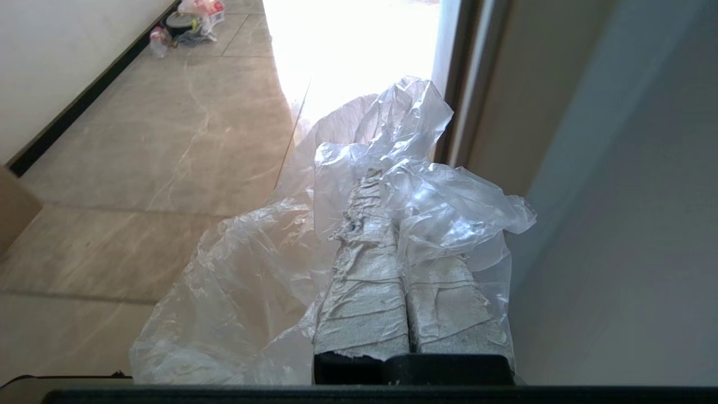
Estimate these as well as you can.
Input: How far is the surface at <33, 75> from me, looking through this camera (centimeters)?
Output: around 109 cm
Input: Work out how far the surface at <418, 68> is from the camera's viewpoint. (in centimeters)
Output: around 139 cm
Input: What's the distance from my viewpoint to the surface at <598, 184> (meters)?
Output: around 0.37 m
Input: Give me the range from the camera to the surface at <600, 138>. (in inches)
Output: around 14 in
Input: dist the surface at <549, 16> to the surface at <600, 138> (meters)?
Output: around 0.15 m
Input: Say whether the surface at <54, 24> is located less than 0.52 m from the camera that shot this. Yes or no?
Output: no
